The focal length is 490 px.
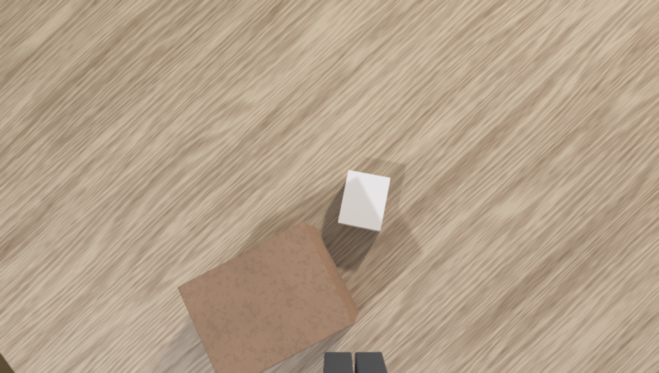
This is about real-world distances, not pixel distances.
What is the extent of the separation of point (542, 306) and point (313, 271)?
196 millimetres

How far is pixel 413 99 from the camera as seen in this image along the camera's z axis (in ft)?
1.406

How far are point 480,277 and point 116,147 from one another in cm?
34.3

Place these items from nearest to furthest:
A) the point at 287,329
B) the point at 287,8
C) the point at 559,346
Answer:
the point at 287,329 → the point at 559,346 → the point at 287,8

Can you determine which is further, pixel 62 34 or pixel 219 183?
pixel 62 34

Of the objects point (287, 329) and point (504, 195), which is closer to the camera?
point (287, 329)

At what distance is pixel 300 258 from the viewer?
1.108 feet

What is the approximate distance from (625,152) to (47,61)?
1.738 feet

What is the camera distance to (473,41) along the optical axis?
0.430 meters

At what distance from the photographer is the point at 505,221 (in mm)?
407

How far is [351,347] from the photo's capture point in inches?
15.95

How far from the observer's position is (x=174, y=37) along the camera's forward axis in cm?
46.0

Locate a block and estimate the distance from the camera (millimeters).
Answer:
(364,200), 399 millimeters

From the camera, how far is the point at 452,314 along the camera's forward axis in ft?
1.315

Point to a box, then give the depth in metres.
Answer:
[269,302], 0.336 metres

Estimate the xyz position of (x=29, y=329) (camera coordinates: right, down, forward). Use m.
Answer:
(-0.268, 0.127, 0.435)

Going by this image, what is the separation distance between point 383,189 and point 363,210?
23 millimetres

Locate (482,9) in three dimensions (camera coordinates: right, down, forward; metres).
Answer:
(0.137, -0.157, 0.434)

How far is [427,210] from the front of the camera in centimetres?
41.4
